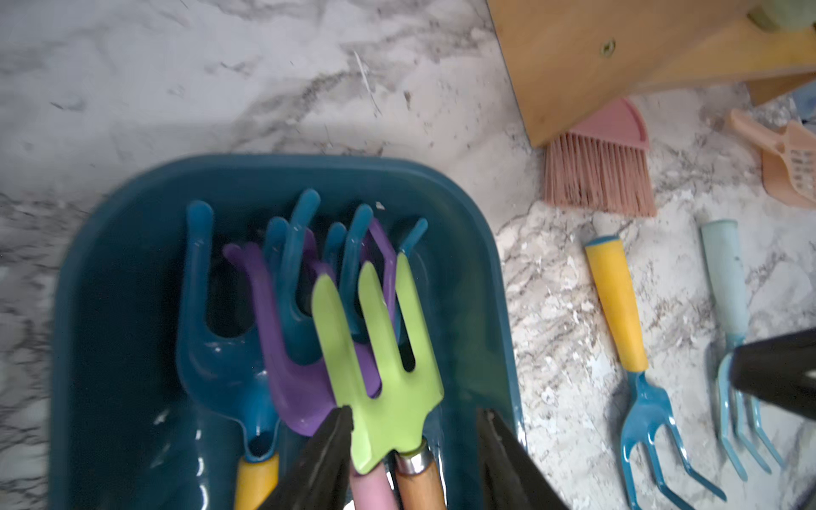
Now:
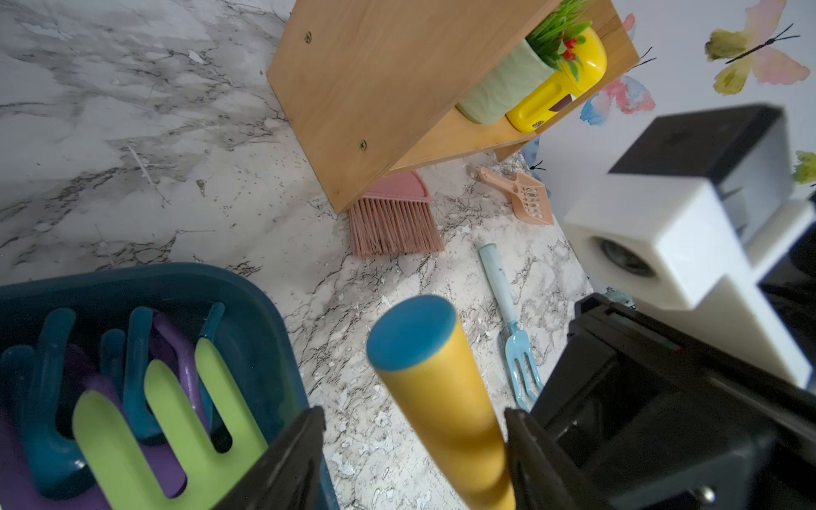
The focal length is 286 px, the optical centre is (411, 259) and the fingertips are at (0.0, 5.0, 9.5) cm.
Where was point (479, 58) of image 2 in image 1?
out of view
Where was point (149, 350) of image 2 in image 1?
[361, 253]
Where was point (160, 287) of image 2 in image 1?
[378, 189]
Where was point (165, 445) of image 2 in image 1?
[367, 344]
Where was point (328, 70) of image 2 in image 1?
out of view
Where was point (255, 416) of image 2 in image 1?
[434, 346]
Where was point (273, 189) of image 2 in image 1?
[471, 110]
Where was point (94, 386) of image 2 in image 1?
[323, 272]
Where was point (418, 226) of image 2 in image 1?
[628, 178]
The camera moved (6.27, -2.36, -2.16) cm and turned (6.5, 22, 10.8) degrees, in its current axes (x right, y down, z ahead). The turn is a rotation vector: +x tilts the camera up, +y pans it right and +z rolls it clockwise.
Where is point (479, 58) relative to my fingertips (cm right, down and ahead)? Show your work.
In image 1: out of view, so can't triangulate
Depth ~ 17.1 cm
Right of the camera ~ 4.0 cm
Down from the camera ~ -11.3 cm
Offset = (right, down, depth) - fingertips = (4.0, -11.3, 17.1) - (0.0, 5.0, 9.5) = (4.0, -16.3, 7.6) cm
Between the fingers? no
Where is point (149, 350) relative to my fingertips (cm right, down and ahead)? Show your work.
In image 1: (361, 253)
Lens distortion: small
With the camera's turn undone = (361, 253) rotated by (-6.5, -22, -10.8) degrees = (236, 310)
Shift in x = 236 - 149 = 87 px
Pixels from centre = 236 - 411 = -175 px
Depth = (focal length * move right - pixels from centre * move ahead) / shift = (286 * 6.27 - (-175) * (-2.16)) / 87 = (1793.22 - 378) / 87 = 1415.22 / 87 = 16.3 cm
Right of the camera ~ -15.0 cm
Down from the camera ~ 4.8 cm
Offset = (right, down, depth) - fingertips = (-15.0, 4.8, 16.3) - (0.0, 5.0, 9.5) = (-15.0, -0.2, 6.8) cm
Between the fingers? no
